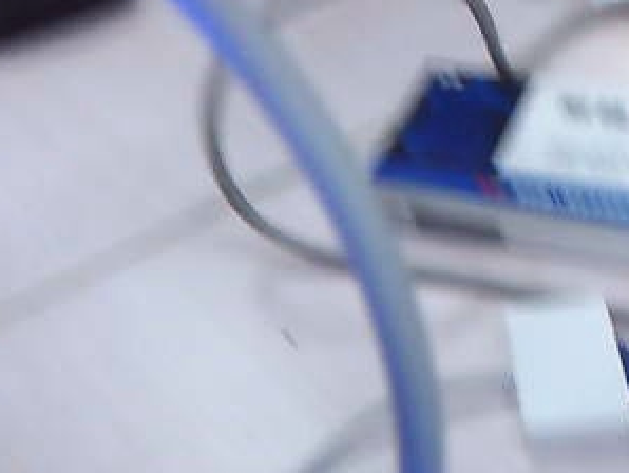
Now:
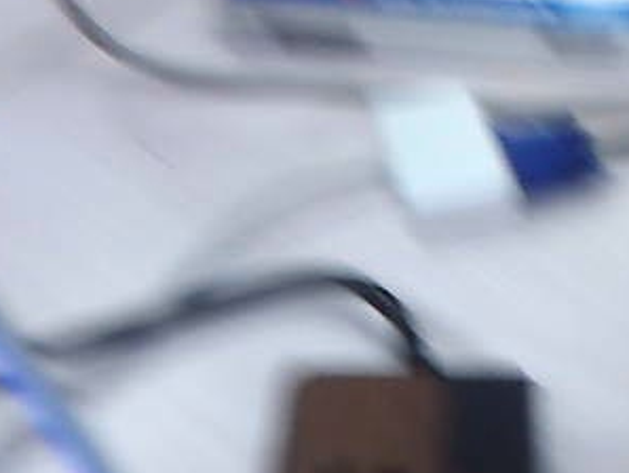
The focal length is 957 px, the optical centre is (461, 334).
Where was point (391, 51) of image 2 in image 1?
[531, 246]
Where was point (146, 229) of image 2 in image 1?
[272, 418]
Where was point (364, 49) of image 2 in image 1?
[505, 242]
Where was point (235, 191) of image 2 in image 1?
[360, 385]
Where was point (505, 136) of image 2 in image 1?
out of view
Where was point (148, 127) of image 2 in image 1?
[288, 307]
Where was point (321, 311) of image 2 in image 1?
out of view
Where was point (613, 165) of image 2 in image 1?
out of view
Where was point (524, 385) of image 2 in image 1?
out of view
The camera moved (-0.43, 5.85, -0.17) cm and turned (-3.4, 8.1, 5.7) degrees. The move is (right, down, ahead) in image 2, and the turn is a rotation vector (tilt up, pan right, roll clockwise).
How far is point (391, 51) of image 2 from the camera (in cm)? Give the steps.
Match in image 1: (531, 246)
Lens distortion: small
With the camera's turn undone = (531, 246) rotated by (3.4, -8.1, -5.7) degrees = (384, 188)
Disparity in y = 188 - 51 = 137 px
Pixels from centre = 188 - 334 = -146 px
Depth = (focal length * move down - pixels from centre * move ahead) / disparity = (957 * 5.85 - (-146) * (-0.17)) / 137 = (5598.45 - 24.82) / 137 = 5573.63 / 137 = 40.7 cm
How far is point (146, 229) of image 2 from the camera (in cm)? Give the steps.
Match in image 1: (272, 418)
Lens distortion: small
With the camera's turn undone = (272, 418) rotated by (3.4, -8.1, -5.7) degrees = (135, 389)
Disparity in y = 389 - 229 = 160 px
Pixels from centre = 389 - 334 = 55 px
Depth = (focal length * move down - pixels from centre * move ahead) / disparity = (957 * 5.85 - 55 * (-0.17)) / 160 = (5598.45 - (-9.35)) / 160 = 5607.8 / 160 = 35.0 cm
